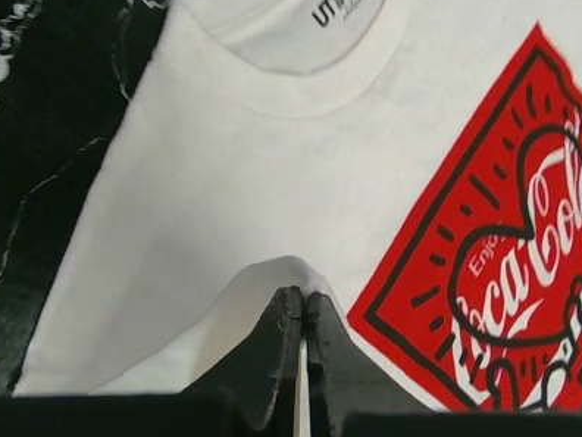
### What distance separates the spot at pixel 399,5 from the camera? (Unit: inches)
The camera is 13.4 inches from the spot at pixel 399,5.

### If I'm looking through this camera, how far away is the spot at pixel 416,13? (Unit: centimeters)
Maybe 34.7 centimeters.

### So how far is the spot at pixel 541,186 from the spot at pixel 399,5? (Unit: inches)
About 6.7 inches.

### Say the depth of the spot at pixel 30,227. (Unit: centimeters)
The depth is 24.7 centimeters.

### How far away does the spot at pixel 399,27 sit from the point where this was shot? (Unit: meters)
It's roughly 0.341 meters from the lens.

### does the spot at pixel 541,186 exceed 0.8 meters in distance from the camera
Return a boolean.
false

